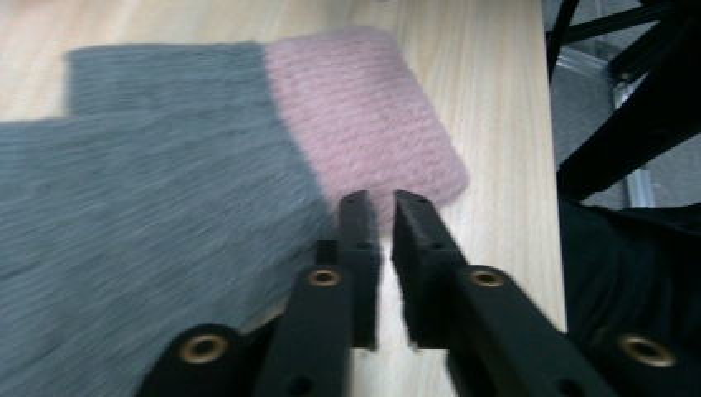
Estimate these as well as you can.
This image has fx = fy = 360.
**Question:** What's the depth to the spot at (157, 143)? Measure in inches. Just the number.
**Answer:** 4.5

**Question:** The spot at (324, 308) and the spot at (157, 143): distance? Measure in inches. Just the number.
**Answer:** 3.4

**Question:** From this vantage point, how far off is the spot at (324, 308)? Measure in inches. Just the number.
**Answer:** 2.4

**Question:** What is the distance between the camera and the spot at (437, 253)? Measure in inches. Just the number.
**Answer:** 2.9

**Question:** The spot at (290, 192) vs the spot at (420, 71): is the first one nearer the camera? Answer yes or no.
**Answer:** Yes

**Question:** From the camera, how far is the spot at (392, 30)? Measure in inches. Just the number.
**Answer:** 6.6

